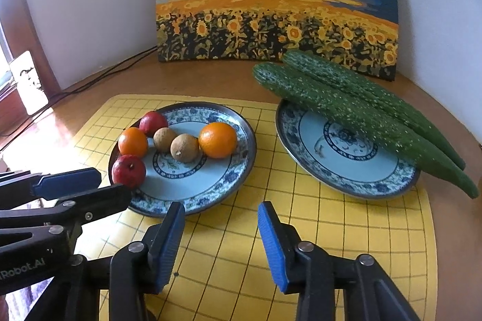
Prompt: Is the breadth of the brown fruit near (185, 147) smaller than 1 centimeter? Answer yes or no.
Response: No.

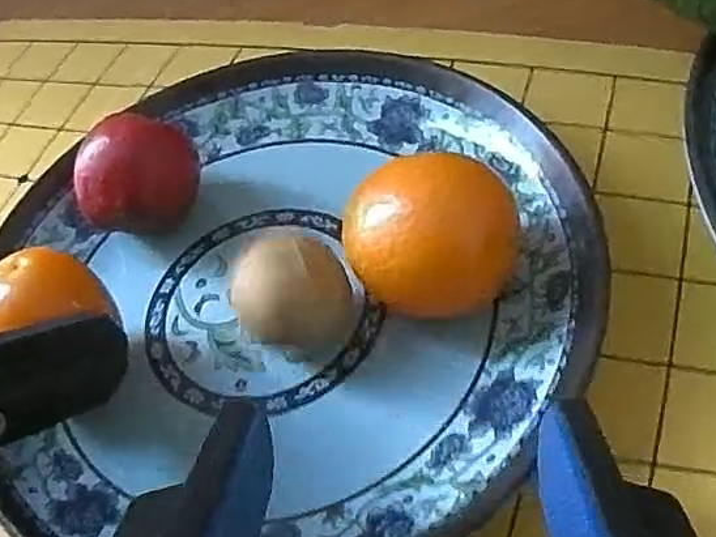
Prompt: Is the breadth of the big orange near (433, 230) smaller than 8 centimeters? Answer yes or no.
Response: Yes.

